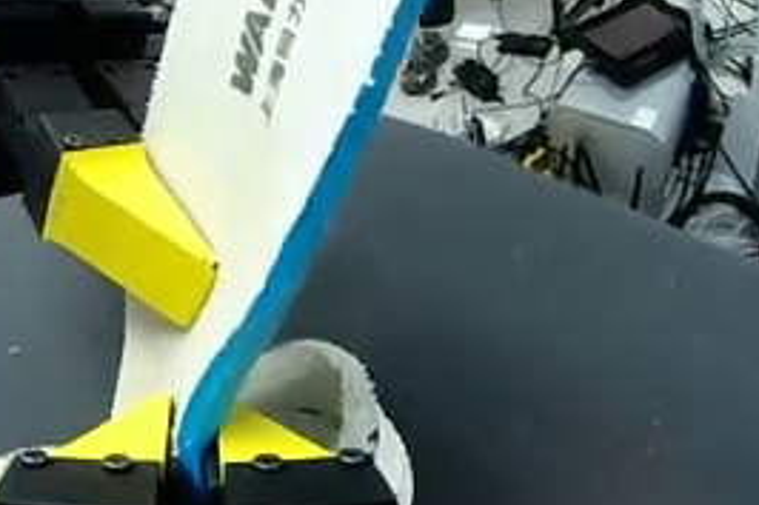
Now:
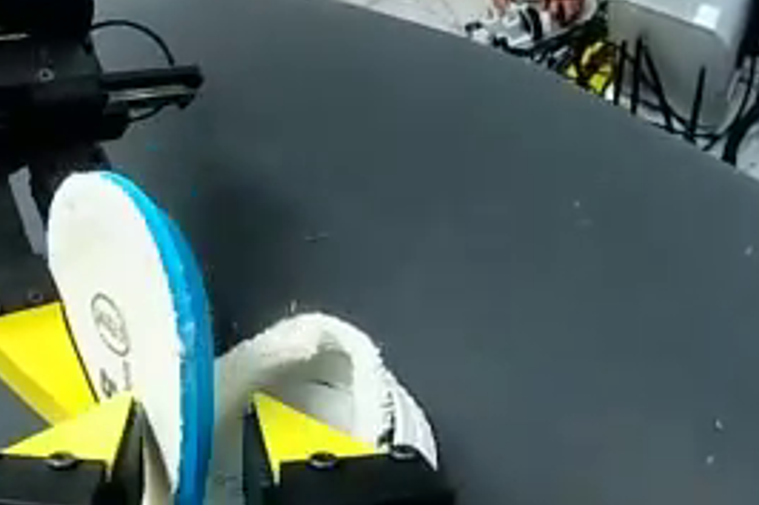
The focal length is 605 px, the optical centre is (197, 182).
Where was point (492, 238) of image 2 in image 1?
[442, 280]
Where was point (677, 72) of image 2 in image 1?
[615, 173]
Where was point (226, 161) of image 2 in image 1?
hidden
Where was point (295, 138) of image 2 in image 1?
hidden
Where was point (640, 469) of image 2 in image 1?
[588, 458]
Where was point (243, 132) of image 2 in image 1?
hidden
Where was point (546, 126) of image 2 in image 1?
[488, 190]
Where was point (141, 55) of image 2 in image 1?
hidden
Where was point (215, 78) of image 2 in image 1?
hidden
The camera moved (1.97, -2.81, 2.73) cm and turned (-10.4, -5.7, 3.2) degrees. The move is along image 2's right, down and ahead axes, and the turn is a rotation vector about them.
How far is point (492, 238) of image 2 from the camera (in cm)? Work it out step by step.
Same point in image 1: (442, 280)
Lens distortion: too large to triangulate
Estimated depth ~ 20.3 cm
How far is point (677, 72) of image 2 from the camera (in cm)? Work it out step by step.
Same point in image 1: (615, 173)
Lens distortion: too large to triangulate
Estimated depth ~ 72.7 cm
